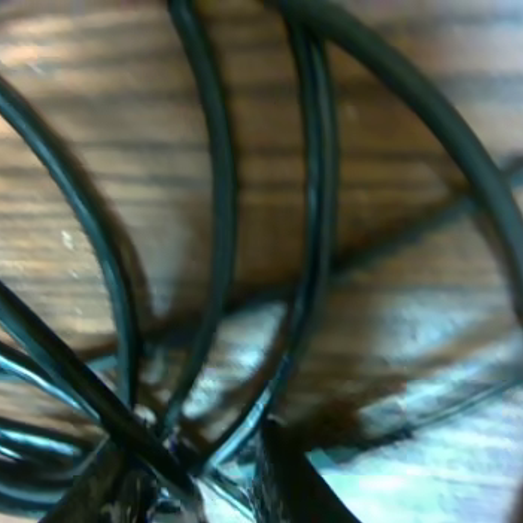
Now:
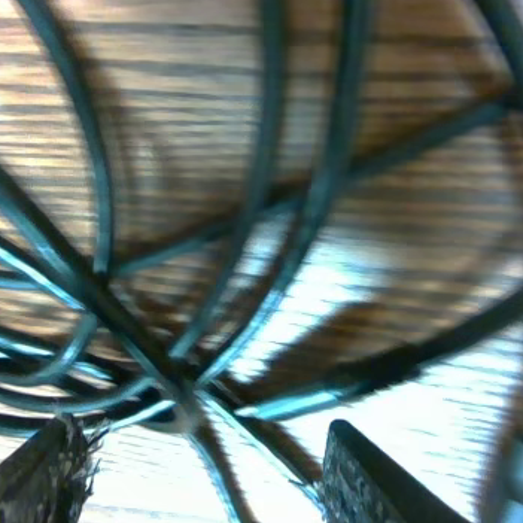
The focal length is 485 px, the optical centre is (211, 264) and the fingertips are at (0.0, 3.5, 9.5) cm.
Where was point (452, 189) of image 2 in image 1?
[434, 282]
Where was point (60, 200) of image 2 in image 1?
[45, 299]
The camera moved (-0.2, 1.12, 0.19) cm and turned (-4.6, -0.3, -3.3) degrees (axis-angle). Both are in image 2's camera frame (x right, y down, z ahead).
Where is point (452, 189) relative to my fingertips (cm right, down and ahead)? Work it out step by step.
In image 1: (434, 282)
Lens distortion: small
Without the rotation = (434, 282) rotated by (4.6, 0.3, 3.3) degrees = (437, 256)
Parallax in y = 256 - 189 = 67 px
Pixels from centre = 256 - 264 = -8 px
Depth = (focal length * move down - pixels from centre * move ahead) / parallax = (485 * 1.12 - (-8) * 0.19) / 67 = (543.2 - (-1.52)) / 67 = 544.72 / 67 = 8.1 cm
Right of the camera = (x - centre x) * depth / focal length = (452 - 211) * 8.1 / 485 = 4.0 cm
Down from the camera = (y - centre y) * depth / focal length = (189 - 264) * 8.1 / 485 = -1.3 cm
From the fingertips = (right, down, depth) - fingertips = (4.0, -1.3, 8.1) - (0.0, 3.5, 9.5) = (4.0, -4.8, -1.4) cm
Between the fingers? no
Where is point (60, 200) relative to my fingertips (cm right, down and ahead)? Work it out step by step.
In image 1: (45, 299)
Lens distortion: small
Without the rotation = (45, 299) rotated by (4.6, 0.3, 3.3) degrees = (48, 250)
Parallax in y = 250 - 200 = 50 px
Pixels from centre = 250 - 264 = -14 px
Depth = (focal length * move down - pixels from centre * move ahead) / parallax = (485 * 1.12 - (-14) * 0.19) / 50 = (543.2 - (-2.66)) / 50 = 545.86 / 50 = 10.9 cm
Right of the camera = (x - centre x) * depth / focal length = (60 - 211) * 10.9 / 485 = -3.4 cm
Down from the camera = (y - centre y) * depth / focal length = (200 - 264) * 10.9 / 485 = -1.4 cm
From the fingertips = (right, down, depth) - fingertips = (-3.4, -1.4, 10.9) - (0.0, 3.5, 9.5) = (-3.4, -4.9, 1.4) cm
Between the fingers? no
